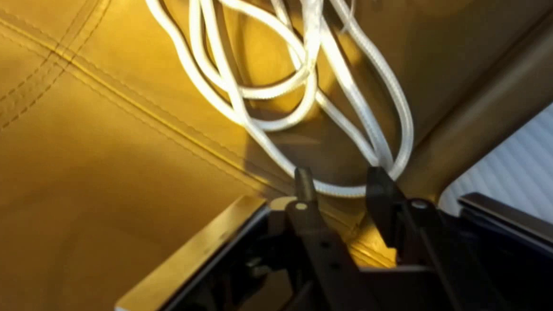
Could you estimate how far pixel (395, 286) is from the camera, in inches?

Approximately 3.5 in.

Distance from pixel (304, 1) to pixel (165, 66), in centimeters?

Roughly 9.2 cm in a straight line.

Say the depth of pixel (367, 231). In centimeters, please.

Somewhere near 22.5 cm.

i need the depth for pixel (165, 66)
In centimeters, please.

I'd estimate 21.1 cm.

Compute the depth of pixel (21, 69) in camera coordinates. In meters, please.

The depth is 0.203 m.

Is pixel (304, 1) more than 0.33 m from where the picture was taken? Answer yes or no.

no

